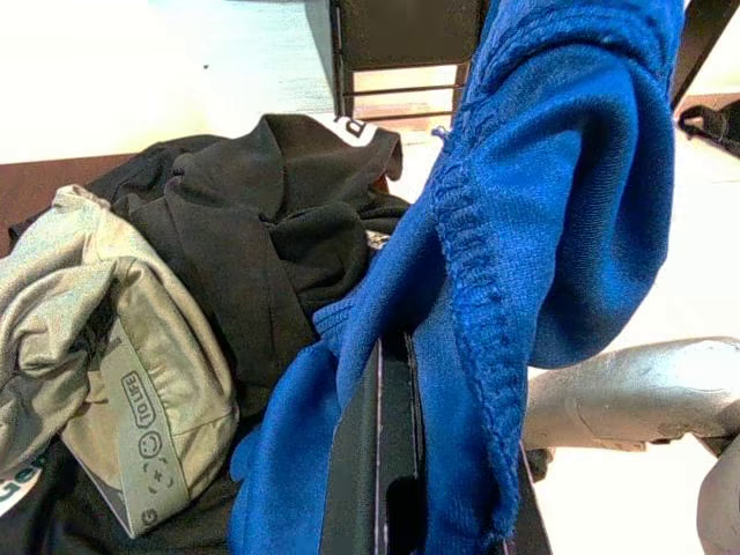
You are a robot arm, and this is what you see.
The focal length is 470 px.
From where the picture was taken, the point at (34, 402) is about 0.28 metres away.
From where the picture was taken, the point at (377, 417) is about 0.07 metres away.
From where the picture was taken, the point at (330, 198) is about 0.40 metres away.
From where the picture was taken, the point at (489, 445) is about 0.06 metres away.
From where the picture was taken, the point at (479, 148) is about 0.08 metres away.
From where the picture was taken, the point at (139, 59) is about 0.57 metres away.
